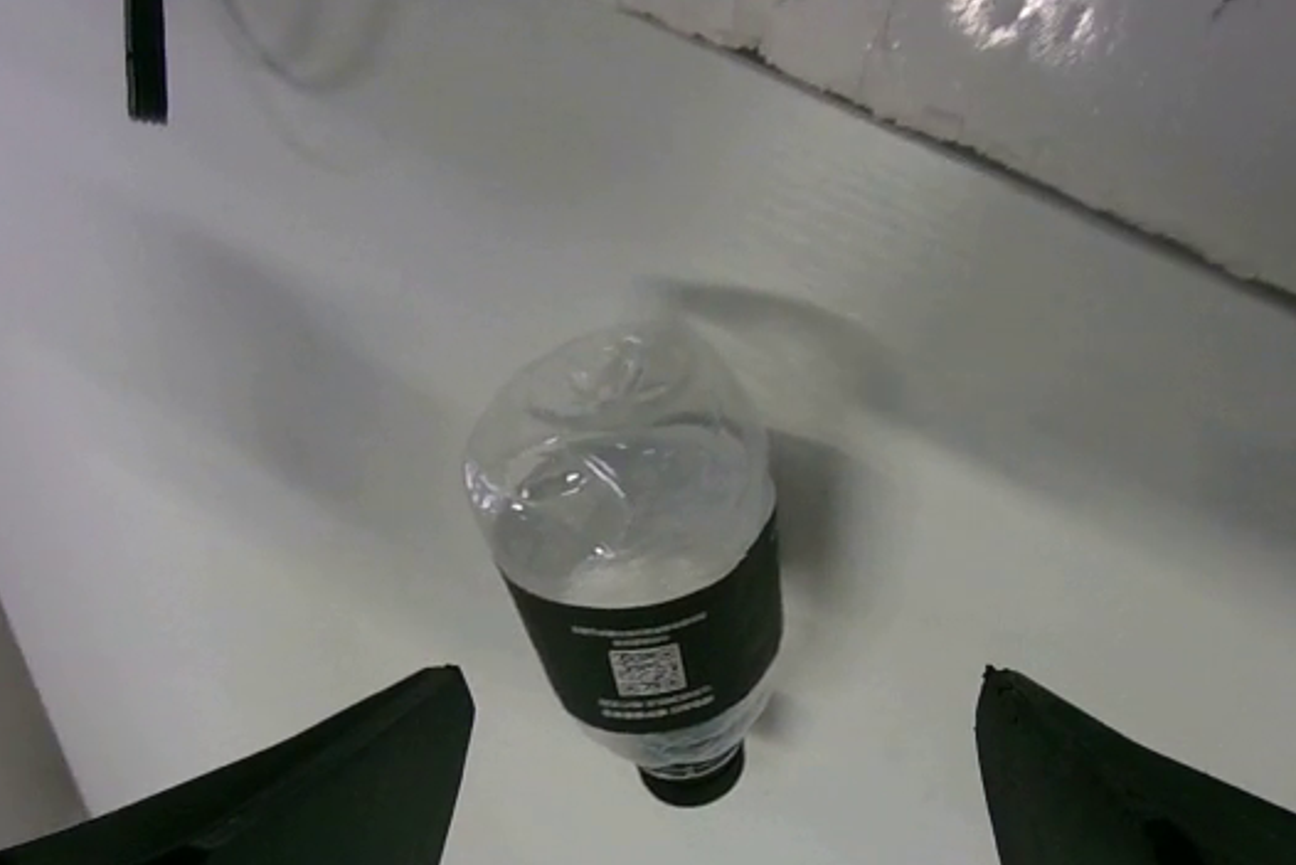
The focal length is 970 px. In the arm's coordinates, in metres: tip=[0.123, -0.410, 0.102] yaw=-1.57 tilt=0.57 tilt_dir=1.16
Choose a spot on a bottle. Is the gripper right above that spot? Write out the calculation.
Bottle: pixel (619, 489)
Spot straight below the gripper: (933, 436)
Gap right in the image: about -0.041 m
Gap up in the image: about 0.006 m, ignoring height (the point only appears below the landing spot because of the viewpoint)
Image right, in the arm's axes = (cos(yaw), sin(yaw)) = (cos(-1.57), sin(-1.57)) = (0.001, -1.000)
Image up, in the arm's axes = (-sin(yaw), cos(yaw)) = (1.000, 0.001)
Move = gap right * image right + gap up * image up = -0.041 * (0.001, -1.000) + 0.006 * (1.000, 0.001) = (0.006, 0.041) m
Target = tip + move = (0.123, -0.410) + (0.006, 0.041) = (0.129, -0.369) m
Length of the move = sqrt(0.006^2 + 0.041^2) = 0.041 m
Lined up (within 0.02 m)? 0.041 >= 0.02, so no
